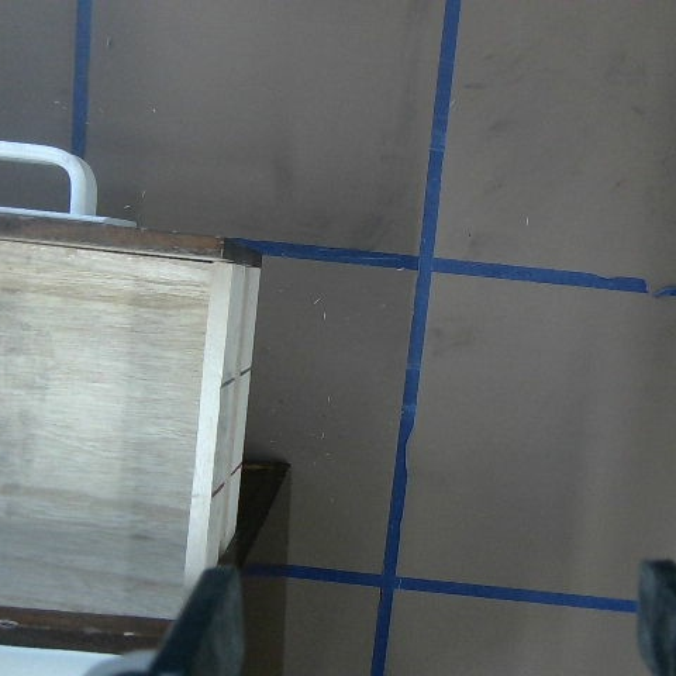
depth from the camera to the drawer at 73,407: 35 centimetres.
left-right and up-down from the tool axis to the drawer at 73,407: Left 18 centimetres, up 0 centimetres.
